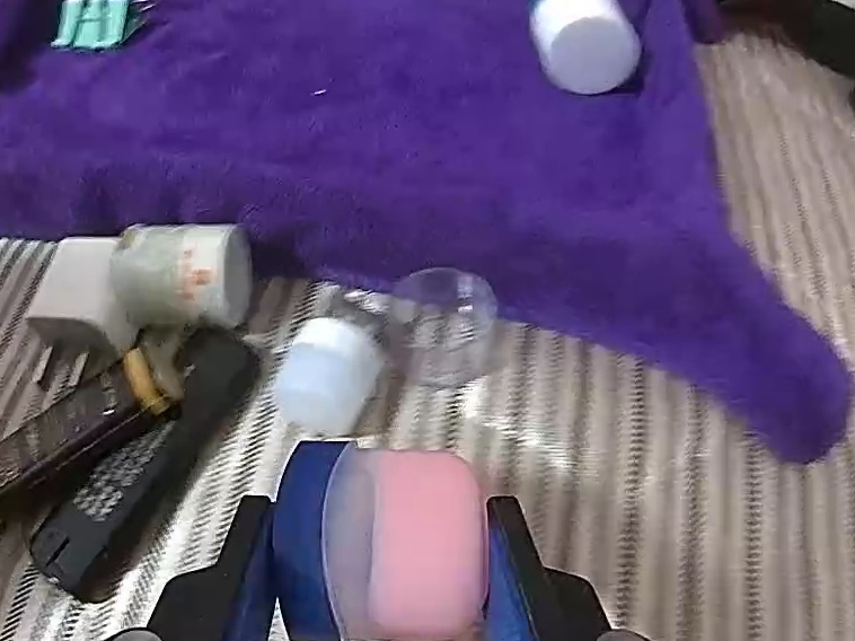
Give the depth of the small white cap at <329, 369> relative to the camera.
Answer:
17 cm
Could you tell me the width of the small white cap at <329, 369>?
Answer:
2 cm
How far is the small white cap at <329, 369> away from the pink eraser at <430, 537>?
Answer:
7 cm
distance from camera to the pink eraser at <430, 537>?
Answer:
11 cm
